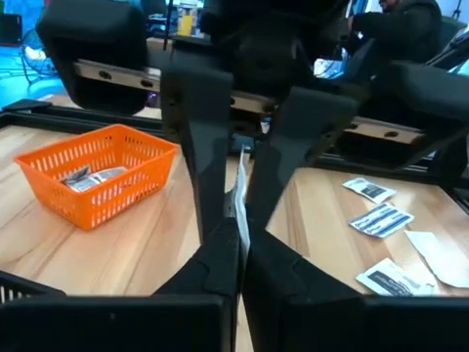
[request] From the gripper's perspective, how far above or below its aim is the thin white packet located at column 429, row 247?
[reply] Down 14.4 cm.
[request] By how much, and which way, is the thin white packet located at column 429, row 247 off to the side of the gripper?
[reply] Right 24.5 cm.
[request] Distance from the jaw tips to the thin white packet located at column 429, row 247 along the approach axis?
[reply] 21.9 cm.
